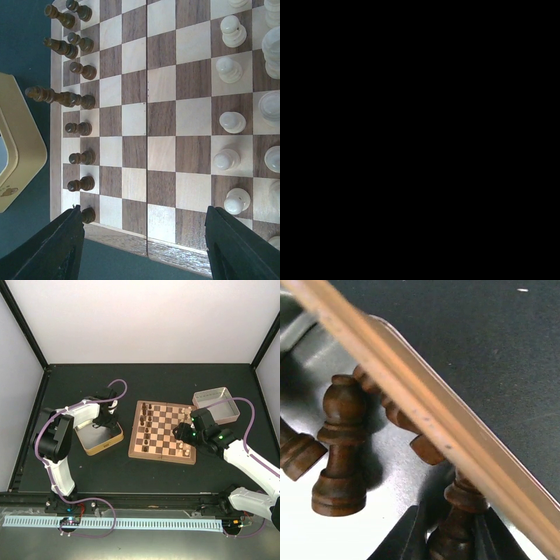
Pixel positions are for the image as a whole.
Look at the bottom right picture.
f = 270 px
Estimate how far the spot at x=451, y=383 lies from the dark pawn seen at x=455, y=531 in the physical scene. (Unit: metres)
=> 0.048
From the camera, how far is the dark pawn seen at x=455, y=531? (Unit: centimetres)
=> 8.2
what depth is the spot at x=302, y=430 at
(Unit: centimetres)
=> 10.6
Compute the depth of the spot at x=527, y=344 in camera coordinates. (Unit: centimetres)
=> 8.7
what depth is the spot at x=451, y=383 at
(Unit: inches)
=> 3.7
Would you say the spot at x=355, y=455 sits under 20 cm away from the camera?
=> Yes.
